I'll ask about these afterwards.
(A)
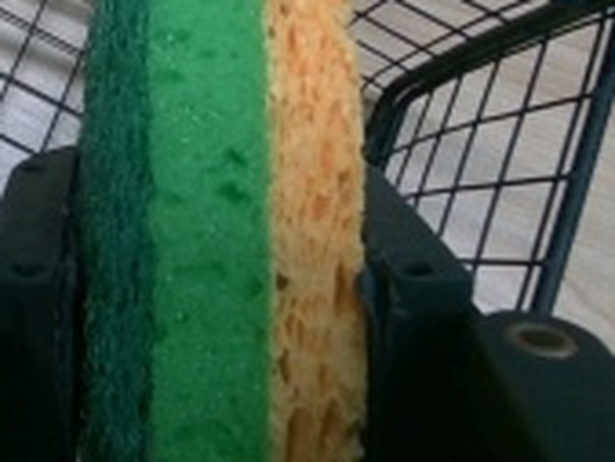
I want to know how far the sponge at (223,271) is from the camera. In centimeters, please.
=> 6.8 cm.
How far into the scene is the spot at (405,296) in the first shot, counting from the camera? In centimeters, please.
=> 8.0 cm.
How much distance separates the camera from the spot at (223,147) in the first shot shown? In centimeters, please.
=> 6.9 cm.
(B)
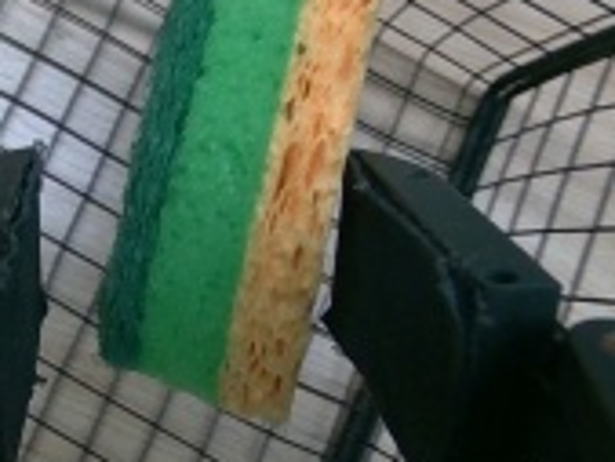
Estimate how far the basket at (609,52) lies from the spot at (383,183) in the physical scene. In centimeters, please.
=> 9.5 cm.
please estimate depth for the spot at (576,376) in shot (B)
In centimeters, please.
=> 7.3 cm.
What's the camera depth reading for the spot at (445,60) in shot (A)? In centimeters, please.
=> 16.3 cm.
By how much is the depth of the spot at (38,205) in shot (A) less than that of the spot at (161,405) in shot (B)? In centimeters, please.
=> 10.1 cm.
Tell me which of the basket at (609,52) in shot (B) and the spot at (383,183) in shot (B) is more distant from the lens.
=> The basket at (609,52) in shot (B).
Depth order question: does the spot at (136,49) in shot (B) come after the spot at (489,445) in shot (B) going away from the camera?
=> Yes.
